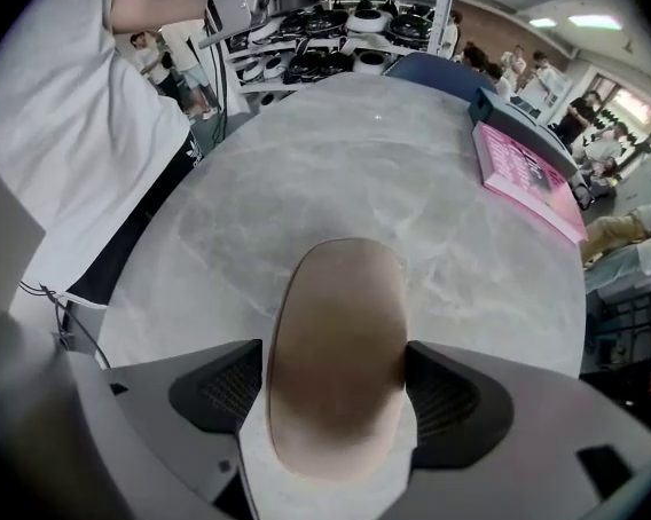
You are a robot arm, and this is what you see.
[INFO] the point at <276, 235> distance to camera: 180 millimetres
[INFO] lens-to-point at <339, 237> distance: 174 millimetres
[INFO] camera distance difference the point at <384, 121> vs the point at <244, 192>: 34 millimetres
